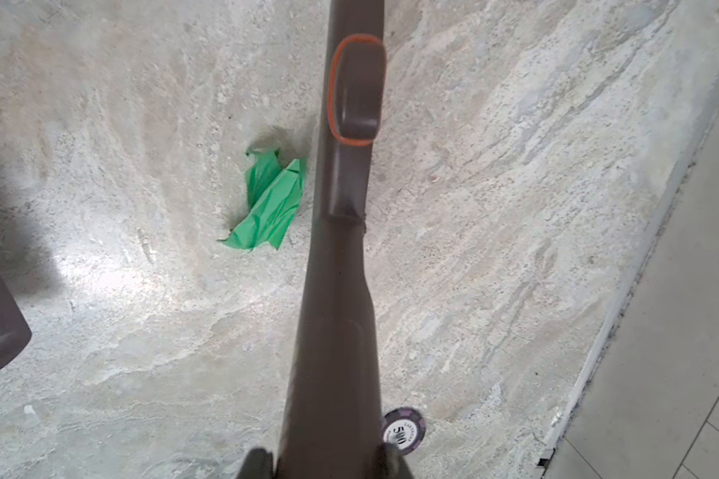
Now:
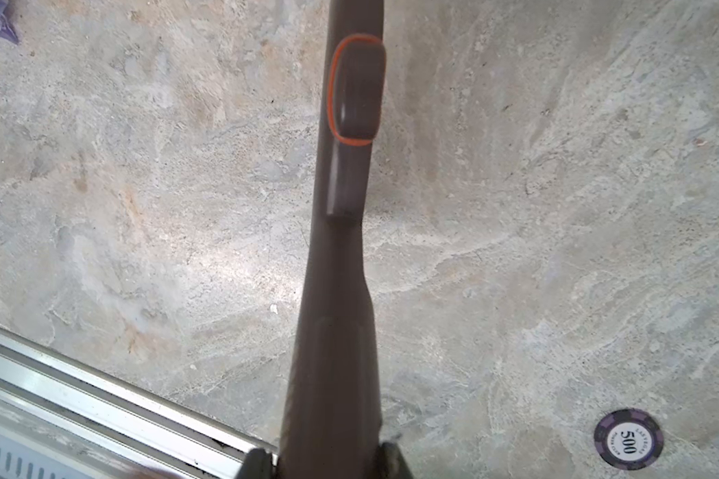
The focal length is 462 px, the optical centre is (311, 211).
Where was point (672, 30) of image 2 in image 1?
[404, 77]
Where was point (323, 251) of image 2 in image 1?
on the gripper
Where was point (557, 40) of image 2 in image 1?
[303, 89]
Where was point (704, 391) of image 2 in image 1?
[452, 380]
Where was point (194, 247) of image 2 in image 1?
out of view
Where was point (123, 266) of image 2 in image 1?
out of view
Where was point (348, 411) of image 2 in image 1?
on the gripper
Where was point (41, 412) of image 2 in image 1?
out of view
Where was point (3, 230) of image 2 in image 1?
out of view
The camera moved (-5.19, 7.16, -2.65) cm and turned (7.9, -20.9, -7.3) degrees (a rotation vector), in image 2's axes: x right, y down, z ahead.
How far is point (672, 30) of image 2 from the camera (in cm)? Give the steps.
Same point in image 1: (404, 77)
Lens distortion: small, but non-square pixels can throw off triangulation
Depth by eye ≈ 25.8 cm
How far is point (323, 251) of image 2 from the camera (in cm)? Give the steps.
Same point in image 1: it moves with the camera, so can't triangulate
Depth by eye ≈ 12.9 cm
